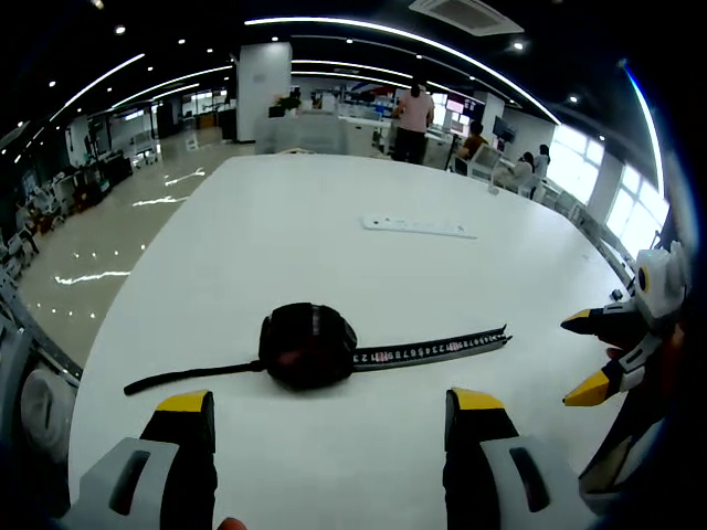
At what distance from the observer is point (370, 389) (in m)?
0.226

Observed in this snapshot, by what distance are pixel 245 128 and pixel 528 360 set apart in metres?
5.435

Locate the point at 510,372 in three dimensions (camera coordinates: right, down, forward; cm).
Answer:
(23.8, 12.8, 24.2)

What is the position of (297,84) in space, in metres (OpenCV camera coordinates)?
(-1.016, -4.781, 4.169)

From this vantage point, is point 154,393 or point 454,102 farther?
point 454,102

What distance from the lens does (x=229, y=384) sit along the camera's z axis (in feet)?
0.688

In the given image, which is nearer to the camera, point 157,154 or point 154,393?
point 154,393

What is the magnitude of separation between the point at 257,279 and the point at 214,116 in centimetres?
626.3

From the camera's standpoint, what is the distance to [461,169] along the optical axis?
270.6 cm

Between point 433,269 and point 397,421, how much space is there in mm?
262

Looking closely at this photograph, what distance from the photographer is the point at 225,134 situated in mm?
4099

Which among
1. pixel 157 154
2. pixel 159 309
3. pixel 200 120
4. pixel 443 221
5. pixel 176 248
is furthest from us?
pixel 200 120

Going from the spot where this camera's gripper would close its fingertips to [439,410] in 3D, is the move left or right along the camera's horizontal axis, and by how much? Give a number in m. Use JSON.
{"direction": "right", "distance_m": 0.105}

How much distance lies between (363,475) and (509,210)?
39.18 inches

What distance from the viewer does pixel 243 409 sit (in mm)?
194

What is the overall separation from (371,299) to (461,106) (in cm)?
450.3

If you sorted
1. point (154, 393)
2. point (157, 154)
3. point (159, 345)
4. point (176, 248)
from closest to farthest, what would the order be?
point (154, 393) → point (159, 345) → point (176, 248) → point (157, 154)

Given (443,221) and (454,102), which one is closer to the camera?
(443,221)

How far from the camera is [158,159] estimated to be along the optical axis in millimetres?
3416

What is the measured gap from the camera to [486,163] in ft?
8.154

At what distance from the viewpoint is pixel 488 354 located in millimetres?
263

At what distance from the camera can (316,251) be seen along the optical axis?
38.3 cm

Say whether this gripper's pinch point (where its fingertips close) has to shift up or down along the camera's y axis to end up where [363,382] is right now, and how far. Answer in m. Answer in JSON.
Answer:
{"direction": "down", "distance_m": 0.050}

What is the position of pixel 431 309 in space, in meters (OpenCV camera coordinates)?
(0.131, 0.042, 0.315)

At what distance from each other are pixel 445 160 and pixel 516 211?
3048 millimetres

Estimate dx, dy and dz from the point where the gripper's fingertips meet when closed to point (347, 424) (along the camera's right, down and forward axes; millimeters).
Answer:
(4, 81, 81)

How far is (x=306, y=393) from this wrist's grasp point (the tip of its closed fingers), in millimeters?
121
